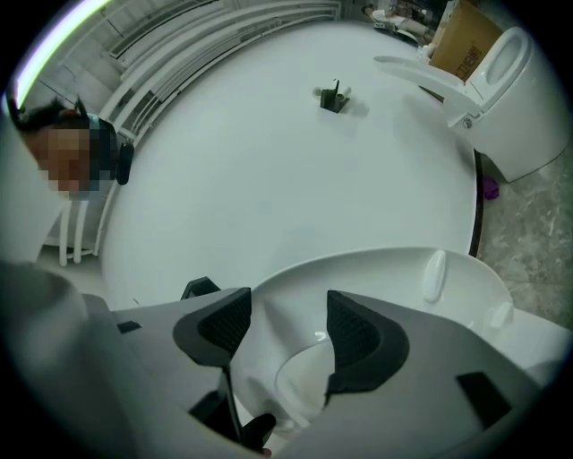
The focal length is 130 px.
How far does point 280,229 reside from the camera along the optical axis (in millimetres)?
508

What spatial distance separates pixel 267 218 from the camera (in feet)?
1.715

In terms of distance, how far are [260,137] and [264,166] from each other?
180 millimetres

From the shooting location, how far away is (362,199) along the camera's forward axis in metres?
0.477

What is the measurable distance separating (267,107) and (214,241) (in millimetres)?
782

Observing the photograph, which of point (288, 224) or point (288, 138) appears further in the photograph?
point (288, 138)

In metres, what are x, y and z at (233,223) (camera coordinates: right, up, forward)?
(-0.233, 0.002, 0.542)

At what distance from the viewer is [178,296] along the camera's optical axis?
0.536m

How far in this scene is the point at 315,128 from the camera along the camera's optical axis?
0.557m

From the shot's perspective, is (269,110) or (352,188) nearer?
(352,188)

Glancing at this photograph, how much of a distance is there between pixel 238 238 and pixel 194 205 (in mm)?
312

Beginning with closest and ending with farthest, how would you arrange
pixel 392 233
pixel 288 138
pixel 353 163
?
pixel 392 233 < pixel 353 163 < pixel 288 138

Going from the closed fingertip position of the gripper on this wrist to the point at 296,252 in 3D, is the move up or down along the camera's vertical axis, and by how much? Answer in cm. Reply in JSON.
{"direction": "down", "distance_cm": 5.0}

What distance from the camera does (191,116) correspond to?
0.758 metres

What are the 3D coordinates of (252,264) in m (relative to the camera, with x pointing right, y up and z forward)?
(-0.143, -0.159, 0.504)

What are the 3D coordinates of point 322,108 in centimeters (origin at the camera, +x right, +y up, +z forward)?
(17.8, 60.6, 56.7)

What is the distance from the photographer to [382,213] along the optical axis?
457 mm

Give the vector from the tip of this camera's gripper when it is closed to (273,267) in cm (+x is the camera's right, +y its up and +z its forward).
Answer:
(-5.0, -11.0, 38.3)

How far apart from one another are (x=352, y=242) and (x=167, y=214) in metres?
0.942

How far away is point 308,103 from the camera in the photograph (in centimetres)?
59.2

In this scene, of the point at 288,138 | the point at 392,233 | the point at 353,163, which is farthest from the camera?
the point at 288,138

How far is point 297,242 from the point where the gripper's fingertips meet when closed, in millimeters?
387

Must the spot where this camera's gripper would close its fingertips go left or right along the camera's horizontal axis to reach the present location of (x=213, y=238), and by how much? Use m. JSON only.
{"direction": "left", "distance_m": 0.323}

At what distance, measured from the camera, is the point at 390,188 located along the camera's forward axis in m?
0.464

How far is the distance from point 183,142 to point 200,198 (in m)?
0.521

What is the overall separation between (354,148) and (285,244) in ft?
1.666

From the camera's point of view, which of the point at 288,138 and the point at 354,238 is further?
the point at 288,138
